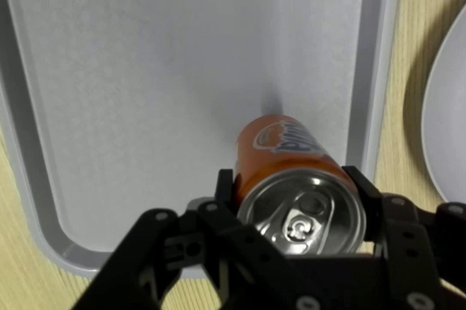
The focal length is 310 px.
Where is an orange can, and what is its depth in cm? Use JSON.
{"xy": [298, 201], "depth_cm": 13.8}
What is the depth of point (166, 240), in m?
0.11
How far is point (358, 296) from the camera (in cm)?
7.9
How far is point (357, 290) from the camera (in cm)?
8.1
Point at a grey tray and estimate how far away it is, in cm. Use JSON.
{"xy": [133, 81], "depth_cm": 25.7}
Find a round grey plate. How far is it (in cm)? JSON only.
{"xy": [463, 98], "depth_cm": 25.1}
